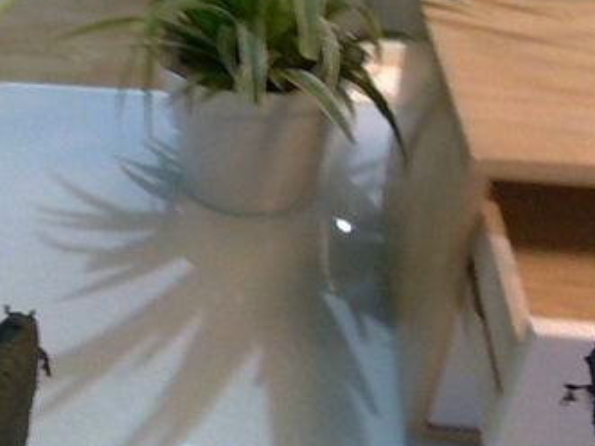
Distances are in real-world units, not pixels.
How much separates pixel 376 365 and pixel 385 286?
0.288 ft

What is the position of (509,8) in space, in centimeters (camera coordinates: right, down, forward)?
(15.4, -15.7, 52.7)

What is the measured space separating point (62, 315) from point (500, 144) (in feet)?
1.148

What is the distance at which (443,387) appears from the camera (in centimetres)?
43.3

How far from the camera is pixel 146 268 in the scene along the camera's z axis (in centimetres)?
58.7

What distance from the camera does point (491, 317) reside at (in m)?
0.326

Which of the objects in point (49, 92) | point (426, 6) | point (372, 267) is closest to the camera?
point (426, 6)

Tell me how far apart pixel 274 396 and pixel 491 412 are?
0.684ft

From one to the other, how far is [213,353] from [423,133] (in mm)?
213

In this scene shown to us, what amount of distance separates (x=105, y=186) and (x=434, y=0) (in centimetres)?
34.5

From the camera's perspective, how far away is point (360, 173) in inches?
28.41

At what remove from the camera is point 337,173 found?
719 millimetres

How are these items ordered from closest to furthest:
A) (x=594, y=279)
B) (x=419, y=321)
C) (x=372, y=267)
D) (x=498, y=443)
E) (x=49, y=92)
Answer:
1. (x=498, y=443)
2. (x=594, y=279)
3. (x=419, y=321)
4. (x=372, y=267)
5. (x=49, y=92)

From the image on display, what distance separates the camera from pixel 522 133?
363mm

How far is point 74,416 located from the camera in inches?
18.22

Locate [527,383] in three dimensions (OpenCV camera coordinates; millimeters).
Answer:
(88, 61, 284)

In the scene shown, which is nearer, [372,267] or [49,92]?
[372,267]

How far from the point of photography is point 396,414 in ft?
1.582

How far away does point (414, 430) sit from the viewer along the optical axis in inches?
18.22

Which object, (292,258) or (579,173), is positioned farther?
(292,258)

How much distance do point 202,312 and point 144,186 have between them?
0.182m

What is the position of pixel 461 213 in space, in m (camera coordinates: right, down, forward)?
(0.080, -0.005, 0.360)

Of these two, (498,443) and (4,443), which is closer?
(4,443)
